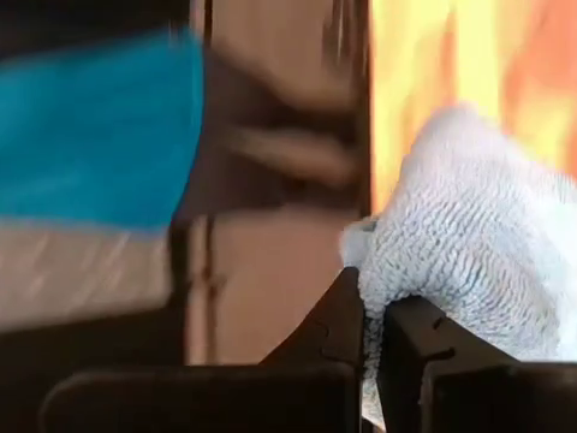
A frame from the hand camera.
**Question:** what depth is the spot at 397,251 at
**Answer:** Approximately 91 mm.

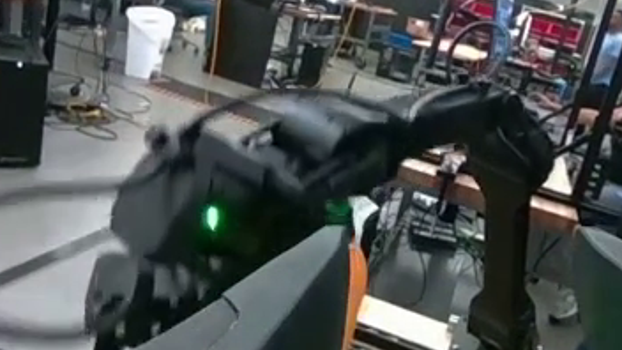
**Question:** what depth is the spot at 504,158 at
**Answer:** Approximately 524 mm.

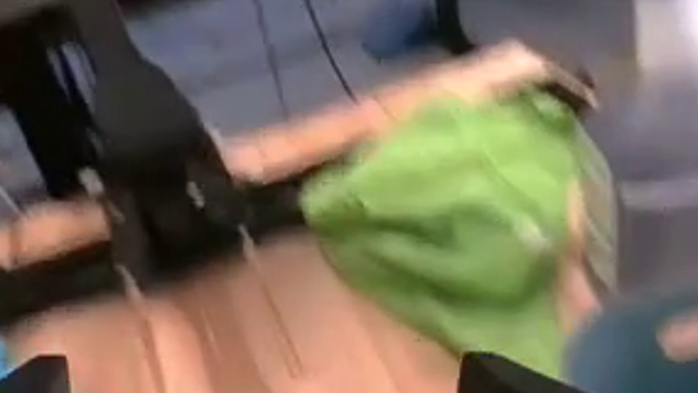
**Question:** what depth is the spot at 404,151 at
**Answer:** Approximately 731 mm.

